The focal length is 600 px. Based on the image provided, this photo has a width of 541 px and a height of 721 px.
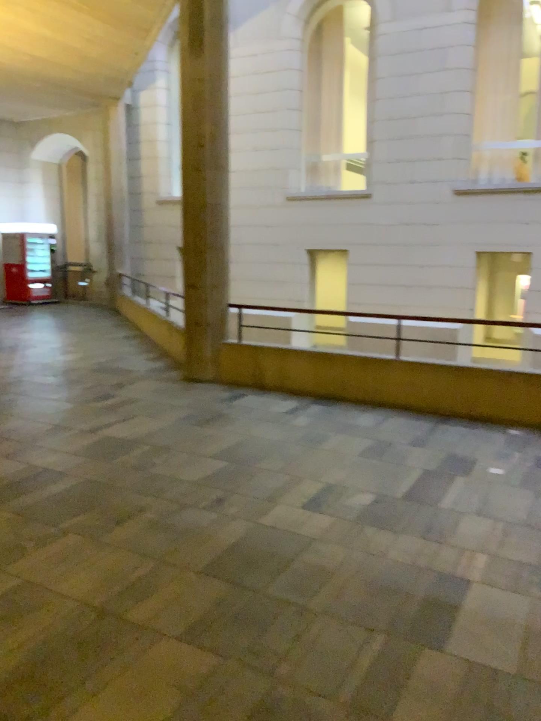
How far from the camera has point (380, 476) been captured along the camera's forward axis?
4164 mm

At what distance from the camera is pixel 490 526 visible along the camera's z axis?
11.2 feet

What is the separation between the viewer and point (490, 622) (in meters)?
2.53

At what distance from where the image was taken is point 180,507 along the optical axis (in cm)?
360

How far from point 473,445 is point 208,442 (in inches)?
84.1

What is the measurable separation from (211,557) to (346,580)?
26.8 inches

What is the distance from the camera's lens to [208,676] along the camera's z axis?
2195 mm

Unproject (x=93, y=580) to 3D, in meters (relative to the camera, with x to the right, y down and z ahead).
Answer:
(-0.82, 1.06, 2.80)

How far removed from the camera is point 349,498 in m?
3.78

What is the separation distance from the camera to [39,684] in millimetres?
2143

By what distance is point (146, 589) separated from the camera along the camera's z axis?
2.74m

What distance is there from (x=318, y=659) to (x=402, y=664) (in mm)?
317

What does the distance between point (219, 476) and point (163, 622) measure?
163 centimetres

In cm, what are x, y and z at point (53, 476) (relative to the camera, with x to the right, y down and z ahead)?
(-144, 82, 402)

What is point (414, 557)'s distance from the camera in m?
3.07

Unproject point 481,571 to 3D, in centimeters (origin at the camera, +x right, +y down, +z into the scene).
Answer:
(104, 107, 294)
